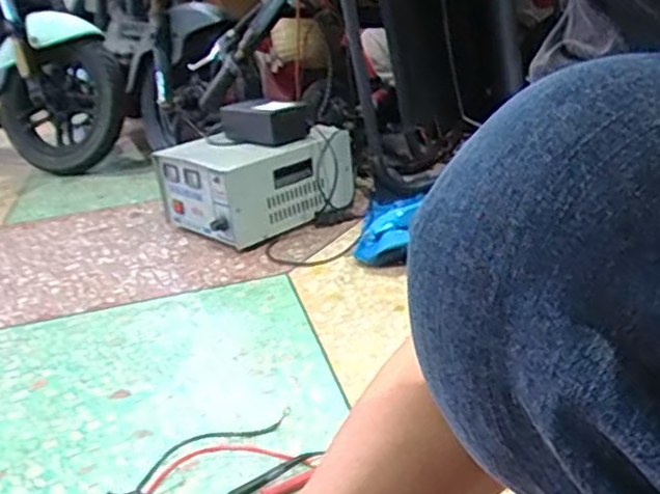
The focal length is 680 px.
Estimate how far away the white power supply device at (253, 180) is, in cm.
126.5
